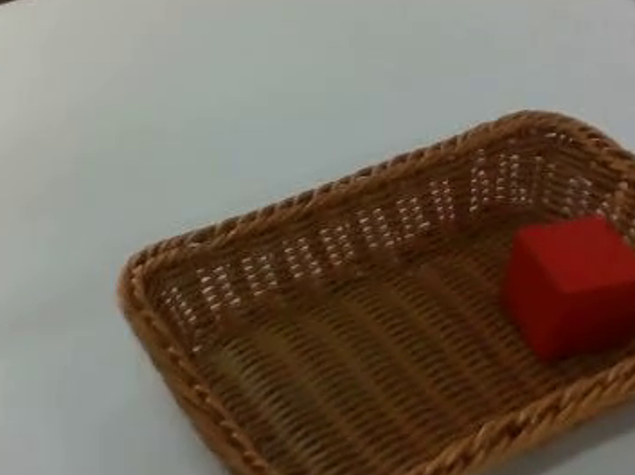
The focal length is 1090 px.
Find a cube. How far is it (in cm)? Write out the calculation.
Position in the image: (574, 285)
Opposite edges: (568, 221), (590, 354)
Apparent size = √((590 - 568)² + (354 - 221)²) = 135 px
Actual size ≈ 6.9 cm
Depth = focal length · actual size / apparent size = 1090 · 6.9 / 135 = 55.7 cm
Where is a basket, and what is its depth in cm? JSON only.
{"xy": [143, 312], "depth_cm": 52.4}
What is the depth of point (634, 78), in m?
0.775
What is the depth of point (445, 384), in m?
0.556
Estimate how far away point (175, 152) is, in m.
0.728
